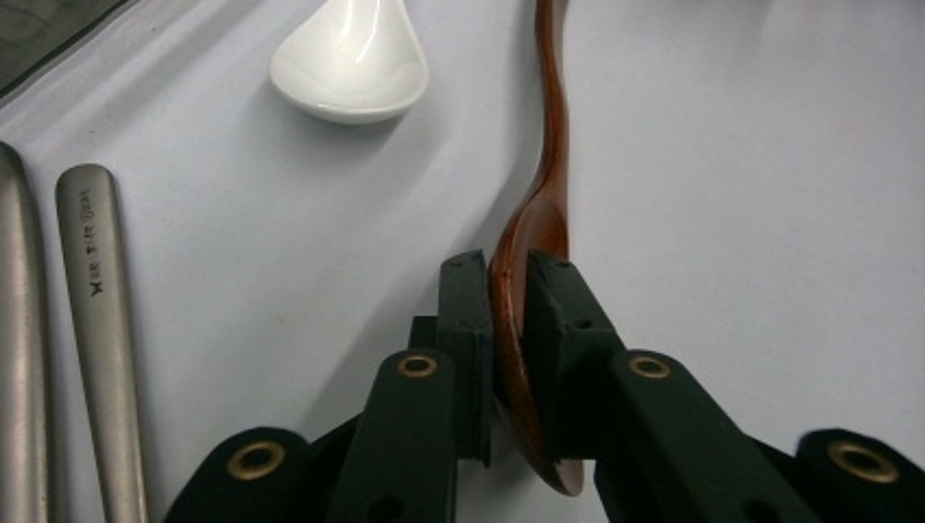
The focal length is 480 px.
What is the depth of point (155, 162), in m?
0.126
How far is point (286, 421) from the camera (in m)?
0.105
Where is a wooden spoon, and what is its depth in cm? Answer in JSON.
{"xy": [537, 225], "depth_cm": 10.4}
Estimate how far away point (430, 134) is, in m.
0.143
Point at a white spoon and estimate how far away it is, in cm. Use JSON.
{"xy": [347, 64], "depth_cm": 13.3}
